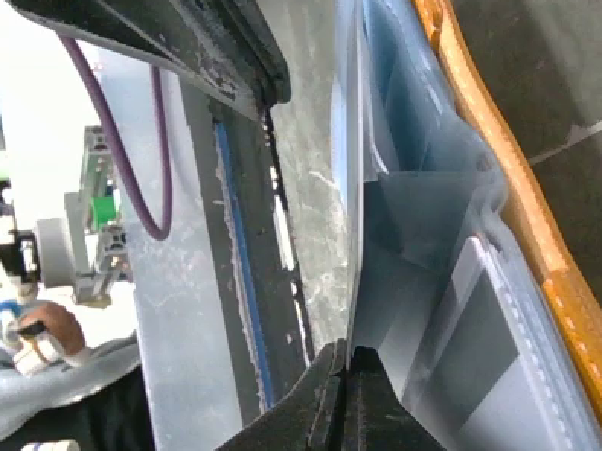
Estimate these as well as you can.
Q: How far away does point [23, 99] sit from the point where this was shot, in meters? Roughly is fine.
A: 2.56 m
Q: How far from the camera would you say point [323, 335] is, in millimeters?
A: 272 mm
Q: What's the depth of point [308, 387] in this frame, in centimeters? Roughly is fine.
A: 11 cm
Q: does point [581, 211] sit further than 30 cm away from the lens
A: no
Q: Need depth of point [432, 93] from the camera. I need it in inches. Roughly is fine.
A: 4 in
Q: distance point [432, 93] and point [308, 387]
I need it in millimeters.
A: 54 mm
